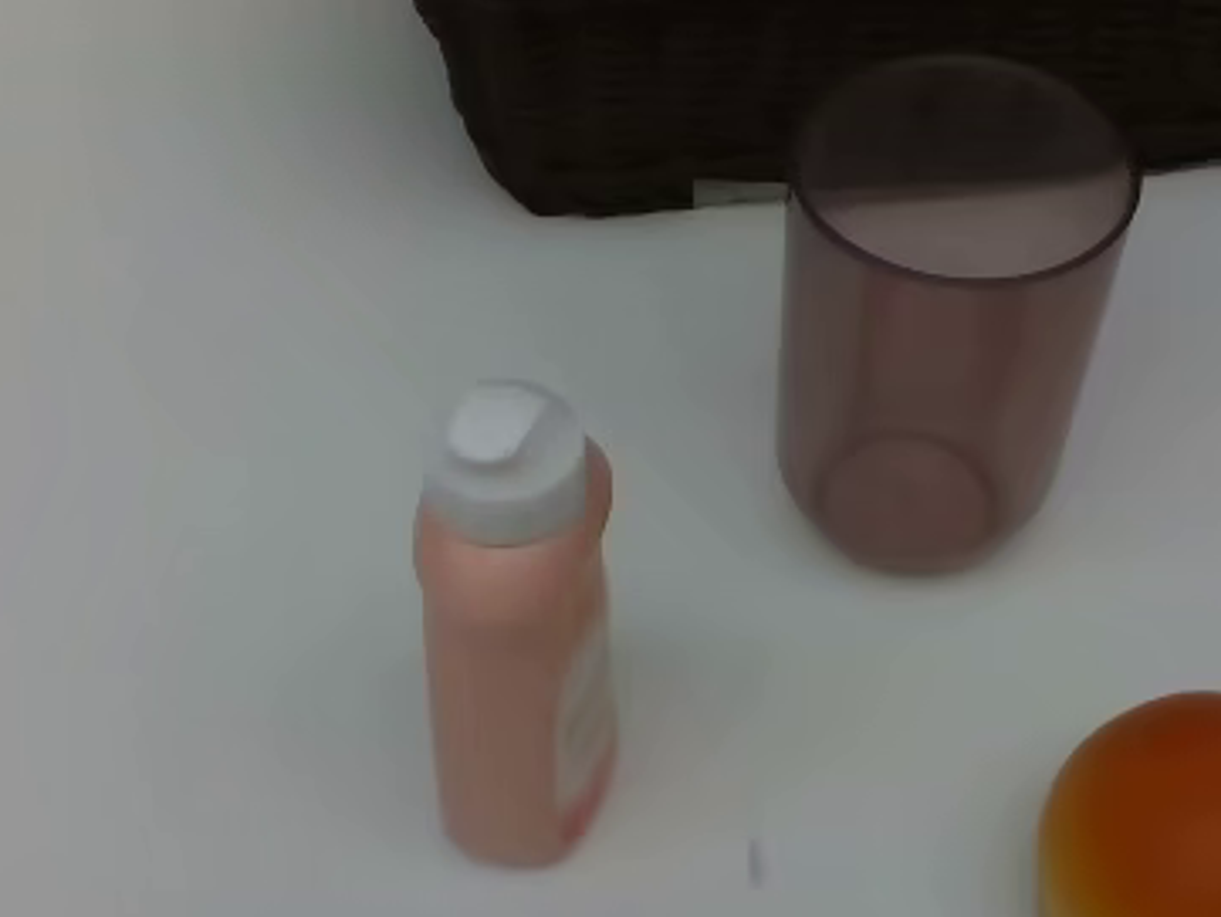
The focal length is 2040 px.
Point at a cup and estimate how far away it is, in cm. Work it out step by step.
Location: (965, 194)
Edges: (850, 557), (1001, 62)
Apparent size = √((1001 - 850)² + (557 - 62)²) = 518 px
True size ≈ 11.2 cm
Depth = focal length · true size / apparent size = 2040 · 11.2 / 518 = 44.1 cm
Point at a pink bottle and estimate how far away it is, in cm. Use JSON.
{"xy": [515, 499], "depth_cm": 33.2}
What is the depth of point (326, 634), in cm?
45.2
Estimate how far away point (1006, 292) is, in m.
0.372
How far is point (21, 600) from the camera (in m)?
0.455
